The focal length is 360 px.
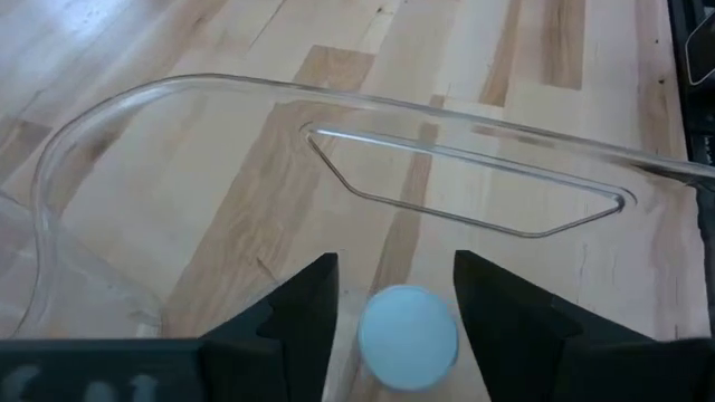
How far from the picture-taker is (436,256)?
0.172 meters

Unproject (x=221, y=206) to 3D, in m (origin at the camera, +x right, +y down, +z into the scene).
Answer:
(-0.074, 0.001, 0.192)

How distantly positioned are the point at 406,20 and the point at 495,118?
105 millimetres

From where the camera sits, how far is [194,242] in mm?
182

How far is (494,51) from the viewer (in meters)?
0.237

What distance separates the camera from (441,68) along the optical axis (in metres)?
0.232

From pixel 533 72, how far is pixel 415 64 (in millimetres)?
74

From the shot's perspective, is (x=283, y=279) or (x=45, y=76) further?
(x=45, y=76)

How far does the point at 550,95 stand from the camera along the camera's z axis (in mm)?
216

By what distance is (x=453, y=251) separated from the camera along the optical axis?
172mm

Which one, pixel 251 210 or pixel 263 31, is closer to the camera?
pixel 251 210

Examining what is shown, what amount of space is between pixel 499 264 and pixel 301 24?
8.45 inches

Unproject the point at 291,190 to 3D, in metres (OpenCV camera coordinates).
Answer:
(-0.037, -0.008, 0.194)

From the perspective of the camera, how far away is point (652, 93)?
21.3 cm

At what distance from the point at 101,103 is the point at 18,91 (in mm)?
65

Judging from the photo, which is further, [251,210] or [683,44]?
[683,44]

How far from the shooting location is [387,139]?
0.207m
